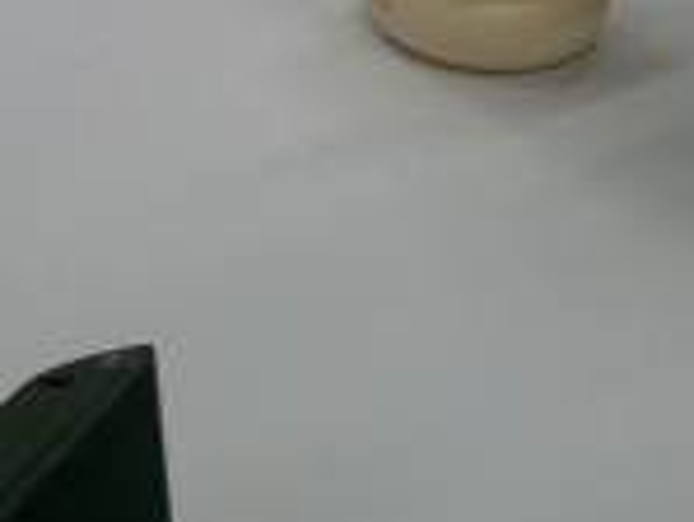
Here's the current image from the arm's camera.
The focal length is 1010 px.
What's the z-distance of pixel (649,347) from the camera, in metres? It's about 0.284 metres away.
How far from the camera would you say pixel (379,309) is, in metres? I'd say 0.292 metres.
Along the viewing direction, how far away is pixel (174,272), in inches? Around 11.8 inches.
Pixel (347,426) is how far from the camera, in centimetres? Depth: 25.6 centimetres.
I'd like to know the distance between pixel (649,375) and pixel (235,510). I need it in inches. About 4.8 inches, straight-line.
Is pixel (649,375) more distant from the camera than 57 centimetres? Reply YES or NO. NO
